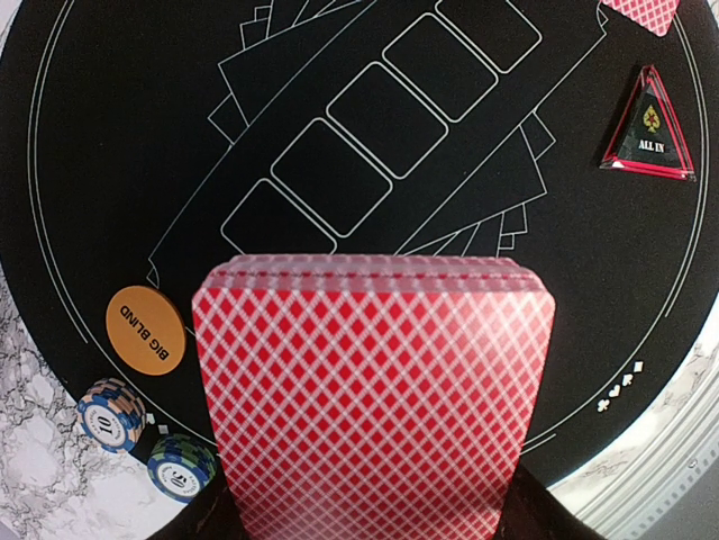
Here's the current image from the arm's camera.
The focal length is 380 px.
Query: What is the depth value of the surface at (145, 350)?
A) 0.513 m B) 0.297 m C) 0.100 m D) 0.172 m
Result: D) 0.172 m
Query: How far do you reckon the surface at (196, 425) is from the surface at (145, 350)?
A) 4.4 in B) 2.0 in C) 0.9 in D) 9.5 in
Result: B) 2.0 in
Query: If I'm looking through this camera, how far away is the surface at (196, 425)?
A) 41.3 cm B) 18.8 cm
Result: B) 18.8 cm
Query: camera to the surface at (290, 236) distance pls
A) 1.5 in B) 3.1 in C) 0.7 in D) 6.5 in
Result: D) 6.5 in
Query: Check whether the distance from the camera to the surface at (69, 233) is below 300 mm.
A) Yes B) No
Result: A) Yes
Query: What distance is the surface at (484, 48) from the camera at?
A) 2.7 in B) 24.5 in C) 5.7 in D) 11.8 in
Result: C) 5.7 in
